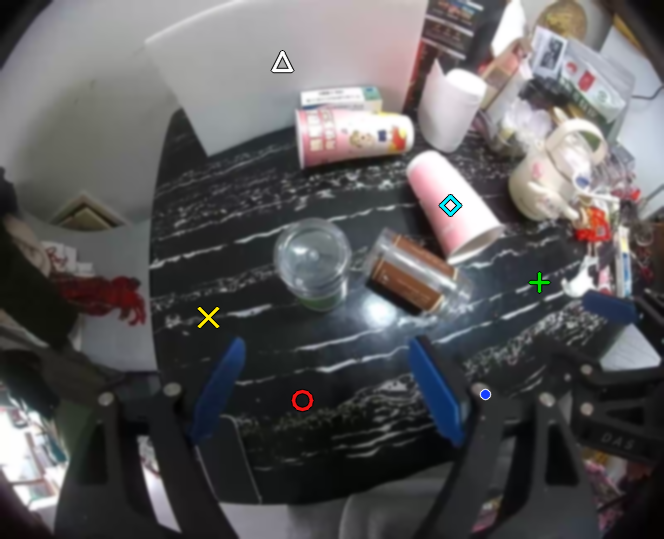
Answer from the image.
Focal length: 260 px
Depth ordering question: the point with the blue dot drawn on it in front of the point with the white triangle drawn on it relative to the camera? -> yes
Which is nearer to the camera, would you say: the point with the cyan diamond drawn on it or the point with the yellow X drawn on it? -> I'd say the point with the cyan diamond drawn on it.
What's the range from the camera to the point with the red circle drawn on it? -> Roughly 28.4 centimeters.
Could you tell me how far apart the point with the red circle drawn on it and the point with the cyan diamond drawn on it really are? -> Roughly 29.7 centimeters in a straight line.
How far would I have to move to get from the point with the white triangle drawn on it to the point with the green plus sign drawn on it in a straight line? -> They're about 51.9 centimeters apart.
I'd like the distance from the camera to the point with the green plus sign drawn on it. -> Roughly 30.9 centimeters from the viewpoint.
